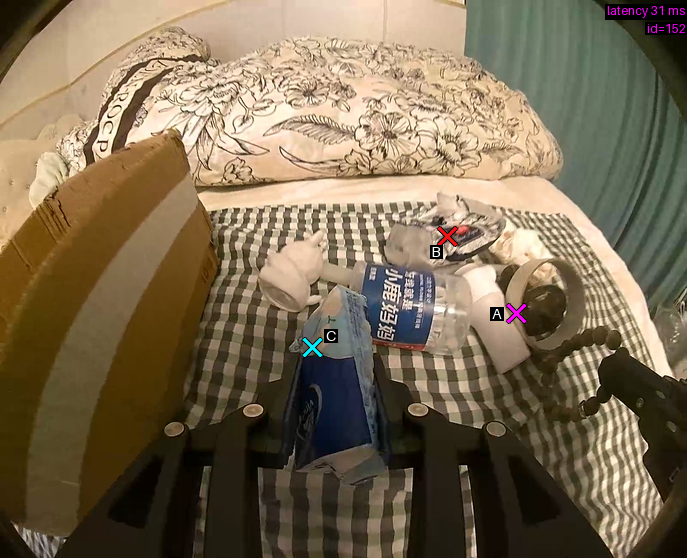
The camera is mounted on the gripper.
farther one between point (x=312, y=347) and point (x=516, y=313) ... point (x=516, y=313)
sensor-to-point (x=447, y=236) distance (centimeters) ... 21.4
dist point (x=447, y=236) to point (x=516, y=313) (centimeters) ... 9.0
